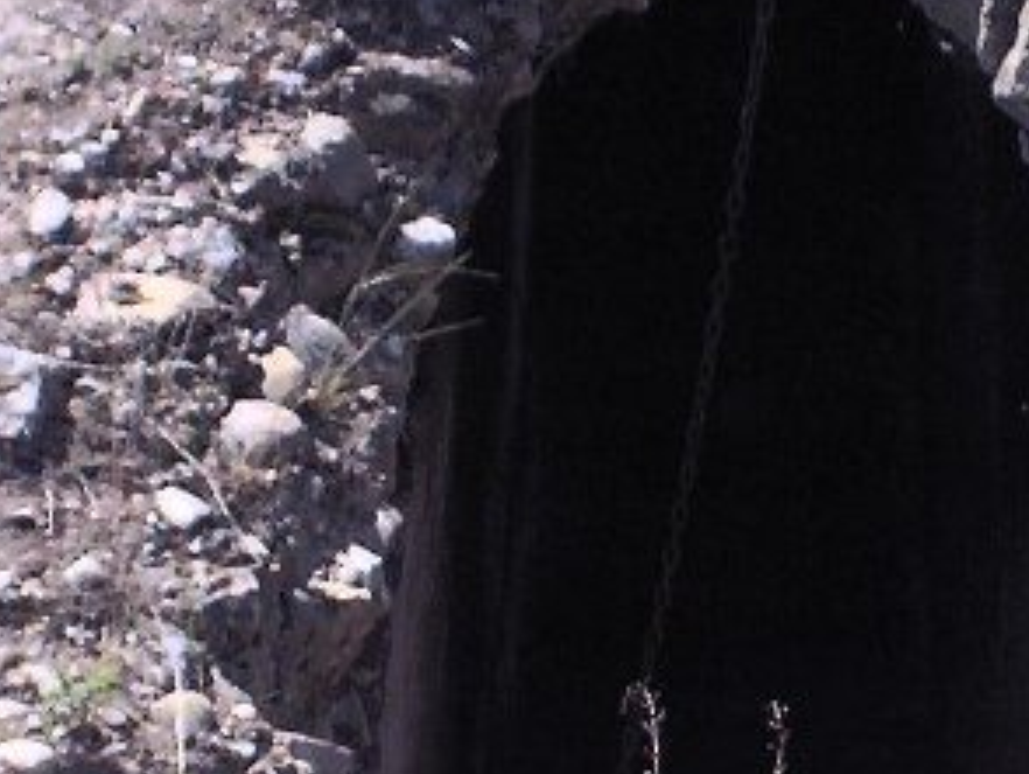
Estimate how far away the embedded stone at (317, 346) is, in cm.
515.2
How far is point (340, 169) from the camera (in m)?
5.31
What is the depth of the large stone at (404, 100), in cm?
544.9
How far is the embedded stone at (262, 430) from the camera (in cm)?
493.0
